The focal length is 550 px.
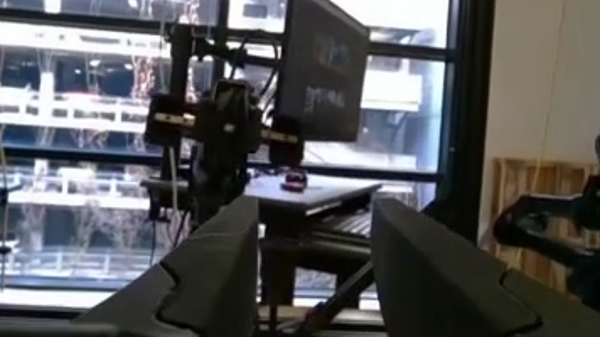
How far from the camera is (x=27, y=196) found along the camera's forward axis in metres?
3.50

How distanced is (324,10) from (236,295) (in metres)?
1.43

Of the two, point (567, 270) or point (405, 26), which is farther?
point (405, 26)

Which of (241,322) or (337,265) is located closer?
(241,322)

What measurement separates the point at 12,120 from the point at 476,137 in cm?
338.2

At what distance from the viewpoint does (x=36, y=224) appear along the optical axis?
3533mm

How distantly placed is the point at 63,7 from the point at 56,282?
71.06 inches

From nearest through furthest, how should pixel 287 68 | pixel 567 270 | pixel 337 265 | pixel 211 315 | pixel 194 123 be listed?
1. pixel 211 315
2. pixel 194 123
3. pixel 567 270
4. pixel 337 265
5. pixel 287 68

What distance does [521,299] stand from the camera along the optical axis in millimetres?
69

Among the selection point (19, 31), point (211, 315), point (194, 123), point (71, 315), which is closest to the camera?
point (211, 315)

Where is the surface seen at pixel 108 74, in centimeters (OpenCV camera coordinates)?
(-127.4, -62.0, 350.6)

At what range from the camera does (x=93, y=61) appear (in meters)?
3.48

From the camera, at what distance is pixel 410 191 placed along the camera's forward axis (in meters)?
3.81

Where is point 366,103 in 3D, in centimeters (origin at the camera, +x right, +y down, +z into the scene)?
(43.6, -43.8, 366.7)

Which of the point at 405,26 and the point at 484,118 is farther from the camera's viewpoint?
the point at 405,26

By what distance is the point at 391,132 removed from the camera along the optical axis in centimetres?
374.5

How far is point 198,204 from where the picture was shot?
27.64 inches

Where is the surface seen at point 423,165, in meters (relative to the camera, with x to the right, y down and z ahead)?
(0.843, -0.024, 3.836)

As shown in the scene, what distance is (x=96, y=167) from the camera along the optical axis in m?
3.56

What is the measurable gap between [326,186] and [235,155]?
916 millimetres

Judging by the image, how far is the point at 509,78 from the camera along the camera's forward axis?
3588mm

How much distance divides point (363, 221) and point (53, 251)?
2883 millimetres

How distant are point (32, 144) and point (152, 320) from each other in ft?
12.57
